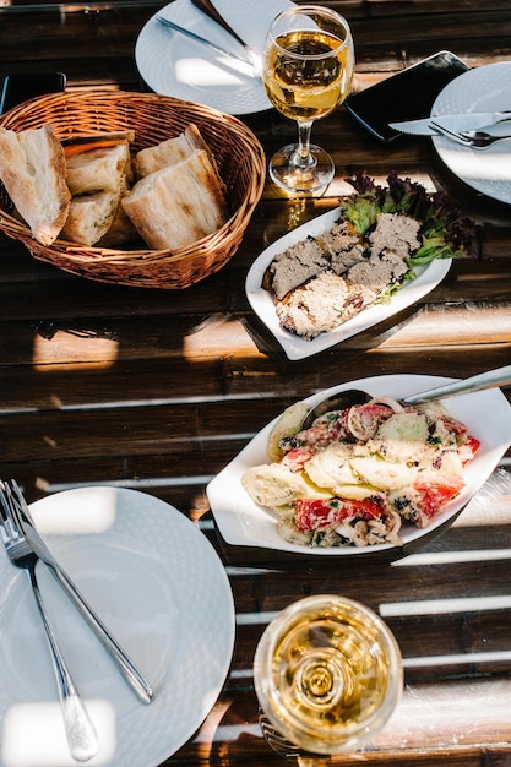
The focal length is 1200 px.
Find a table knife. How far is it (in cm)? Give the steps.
Position in the image: (85, 607)
Edge pixels: (14, 482), (148, 702)
Apparent span = √((148 − 14)² + (702 − 482)²) = 258 px
True span ≈ 18.2 cm
Distance from the camera = focal length × true span / apparent span = 1200 × 18.2 / 258 = 84.7 cm
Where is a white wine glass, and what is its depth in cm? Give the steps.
Position in the image: (326, 676)
Edge pixels: (299, 762), (349, 599)
Apparent span = √((349 − 299)² + (762 − 599)²) = 170 px
True span ≈ 11.5 cm
Distance from the camera = focal length × true span / apparent span = 1200 × 11.5 / 170 = 81.2 cm
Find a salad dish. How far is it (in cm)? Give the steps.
Position in the image: (362, 472)
Edge pixels: (249, 494), (477, 447)
Apparent span = √((477 − 249)² + (494 − 447)²) = 233 px
True span ≈ 17.2 cm
Distance from the camera = focal length × true span / apparent span = 1200 × 17.2 / 233 = 88.6 cm
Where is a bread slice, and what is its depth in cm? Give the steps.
Position in the image: (178, 204)
Edge pixels: (136, 228), (219, 178)
Apparent span = √((219 − 136)² + (228 − 178)²) = 97 px
True span ≈ 8.3 cm
Distance from the camera = focal length × true span / apparent span = 1200 × 8.3 / 97 = 102.7 cm
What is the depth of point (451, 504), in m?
0.877
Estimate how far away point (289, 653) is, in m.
0.815
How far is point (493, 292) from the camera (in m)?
1.038
